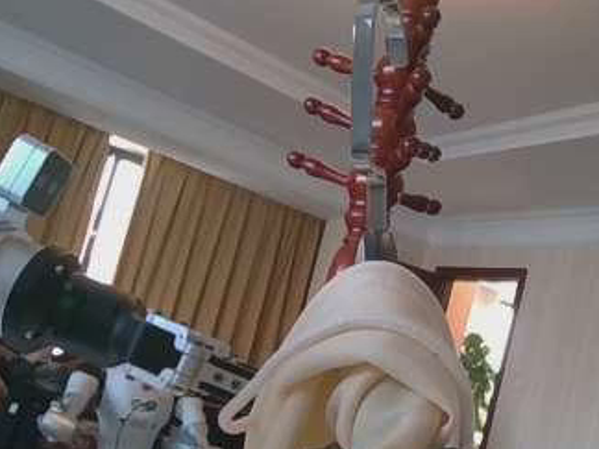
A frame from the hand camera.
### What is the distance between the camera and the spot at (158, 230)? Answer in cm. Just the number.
549.2

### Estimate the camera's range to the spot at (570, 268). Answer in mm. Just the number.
4598

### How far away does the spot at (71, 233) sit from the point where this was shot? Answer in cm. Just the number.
514.7

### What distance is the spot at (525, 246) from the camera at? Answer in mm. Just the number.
5009

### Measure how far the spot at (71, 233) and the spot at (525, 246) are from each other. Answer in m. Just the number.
3.174

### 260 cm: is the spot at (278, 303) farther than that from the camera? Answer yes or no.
yes

